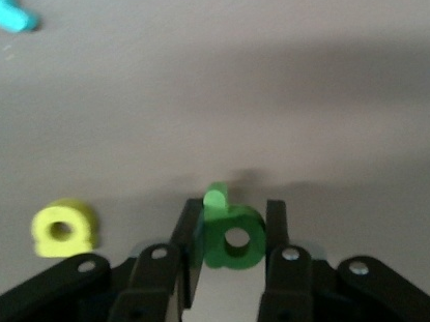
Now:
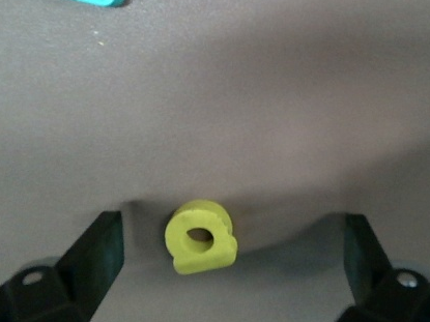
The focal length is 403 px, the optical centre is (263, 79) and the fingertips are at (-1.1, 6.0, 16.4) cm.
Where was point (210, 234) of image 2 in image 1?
[71, 228]
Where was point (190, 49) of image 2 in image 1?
[88, 73]
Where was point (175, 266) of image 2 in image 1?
[36, 249]
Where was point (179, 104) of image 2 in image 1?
[68, 117]
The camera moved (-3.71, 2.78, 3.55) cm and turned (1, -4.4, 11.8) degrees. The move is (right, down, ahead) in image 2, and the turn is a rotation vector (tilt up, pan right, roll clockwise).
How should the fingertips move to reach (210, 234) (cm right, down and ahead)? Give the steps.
In image 1: (71, 228)
Lens distortion: small
Corrected for the turn = (71, 228) rotated by (-1, 4.4, -11.8) degrees = (140, 264)
Disparity in x = 140 - 210 = -70 px
Pixels from centre = 140 - 263 = -123 px
Depth = (focal length * move right - pixels from centre * move ahead) / disparity = (403 * (-3.71) - (-123) * 3.55) / (-70) = (-1495.13 - (-436.65)) / (-70) = -1058.48 / (-70) = 15.1 cm
Right of the camera = (x - centre x) * depth / focal length = (210 - 263) * 15.1 / 403 = -2.0 cm
Down from the camera = (y - centre y) * depth / focal length = (234 - 79) * 15.1 / 403 = 5.8 cm
From the fingertips = (right, down, depth) - fingertips = (-2.0, 5.8, 15.1) - (-1.1, 6.0, 16.4) = (-0.9, -0.2, -1.3) cm
Between the fingers? yes
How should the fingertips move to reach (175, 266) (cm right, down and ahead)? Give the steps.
In image 1: (36, 249)
Lens distortion: small
Corrected for the turn = (36, 249) rotated by (-1, 4.4, -11.8) degrees = (112, 290)
Disparity in x = 112 - 175 = -63 px
Pixels from centre = 112 - 263 = -151 px
Depth = (focal length * move right - pixels from centre * move ahead) / disparity = (403 * (-3.71) - (-151) * 3.55) / (-63) = (-1495.13 - (-536.05)) / (-63) = -959.08 / (-63) = 15.2 cm
Right of the camera = (x - centre x) * depth / focal length = (175 - 263) * 15.2 / 403 = -3.3 cm
Down from the camera = (y - centre y) * depth / focal length = (266 - 79) * 15.2 / 403 = 7.1 cm
From the fingertips = (right, down, depth) - fingertips = (-3.3, 7.1, 15.2) - (-1.1, 6.0, 16.4) = (-2.2, 1.1, -1.2) cm
Between the fingers? maybe
